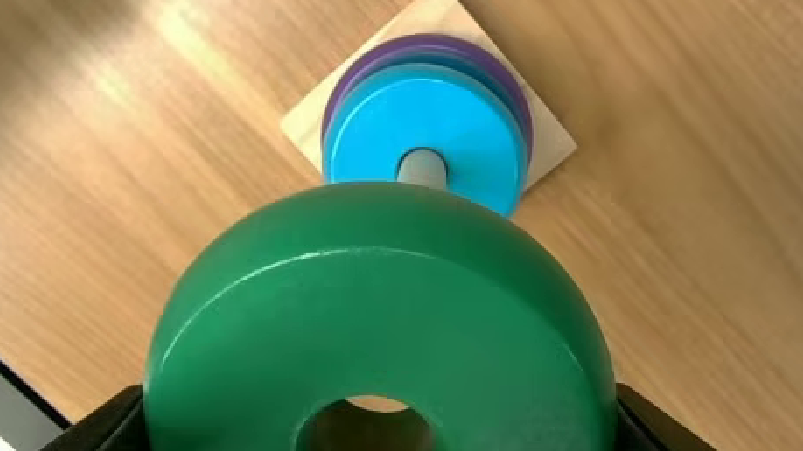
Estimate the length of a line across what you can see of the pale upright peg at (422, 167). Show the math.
Real size ~ 1.4 cm
Edges: (399, 163), (447, 172)
Size in pixels = sqrt((447 - 399)**2 + (172 - 163)**2) = 49 px
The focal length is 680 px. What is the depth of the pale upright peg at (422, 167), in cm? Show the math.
Depth = focal length * real size / size in pixels = 680 * 1.4 / 49 = 19.4 cm
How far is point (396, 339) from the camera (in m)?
0.076
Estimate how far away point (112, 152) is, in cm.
29.5
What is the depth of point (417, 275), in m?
0.073
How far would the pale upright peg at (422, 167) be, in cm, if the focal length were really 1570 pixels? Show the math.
Depth = focal length * real size / size in pixels = 1570 * 1.4 / 49 = 44.9 cm
